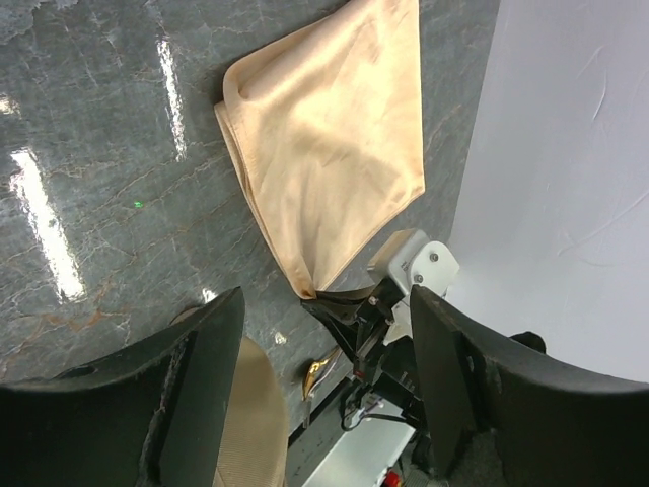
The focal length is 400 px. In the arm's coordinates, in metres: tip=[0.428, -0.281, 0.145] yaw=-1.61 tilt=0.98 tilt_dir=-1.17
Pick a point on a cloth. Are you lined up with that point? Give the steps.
Cloth: at (318, 112)
Going straight down, the gripper lands at: (133, 207)
Gap right in the image ≈ 0.160 m
Gap up in the image ≈ 0.025 m
Image right, in the arm's axes = (cos(yaw), sin(yaw)) = (cos(-1.61), sin(-1.61)) = (-0.039, -0.999)
Image up, in the arm's axes = (-sin(yaw), cos(yaw)) = (0.999, -0.039)
Move = gap right × image right + gap up × image up = 0.160 × (-0.039, -0.999) + 0.025 × (0.999, -0.039) = (0.019, -0.161) m
Goal = tip + move = (0.428, -0.281) + (0.019, -0.161) = (0.447, -0.442) m
Length of the move = √(0.019² + (-0.161)²) = 0.162 m
Lined up (within 0.02 m)? 0.162 ≥ 0.02, so no
